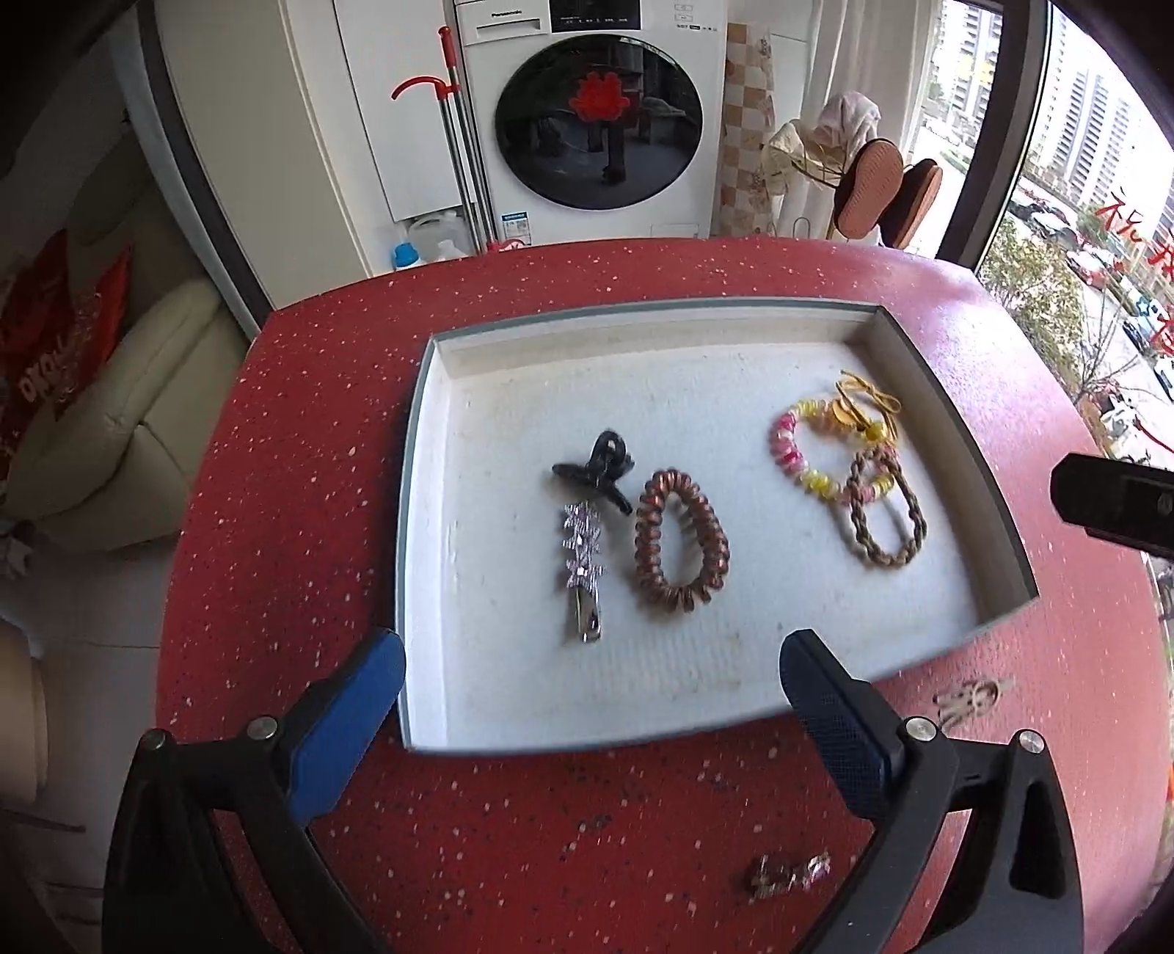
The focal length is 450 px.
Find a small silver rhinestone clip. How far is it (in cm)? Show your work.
Position in the image: (580, 528)
Edge pixels: (579, 503), (588, 642)
Apparent span = √((588 - 579)² + (642 - 503)²) = 139 px
Real span ≈ 6.1 cm
Distance = focal length × real span / apparent span = 450 × 6.1 / 139 = 19.7 cm
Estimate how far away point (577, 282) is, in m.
0.30
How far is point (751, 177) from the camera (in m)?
0.96
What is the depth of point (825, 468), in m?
0.21
